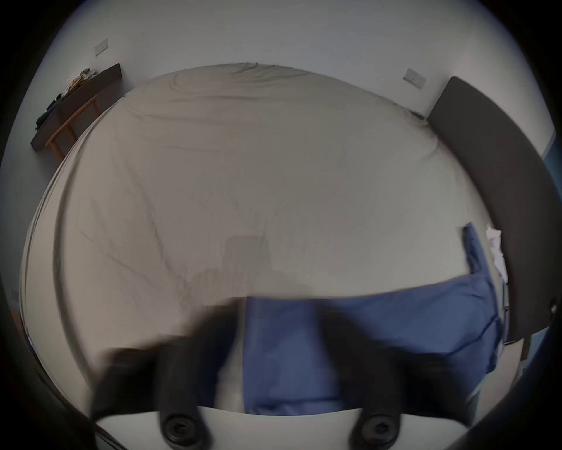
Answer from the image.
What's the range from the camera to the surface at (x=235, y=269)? ~0.17 metres
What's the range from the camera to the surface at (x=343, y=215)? ~0.22 metres
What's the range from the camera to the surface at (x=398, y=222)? ~0.23 metres
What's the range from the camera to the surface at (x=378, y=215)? ~0.23 metres
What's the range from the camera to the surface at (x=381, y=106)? ~0.57 metres
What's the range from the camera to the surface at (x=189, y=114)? ~0.31 metres
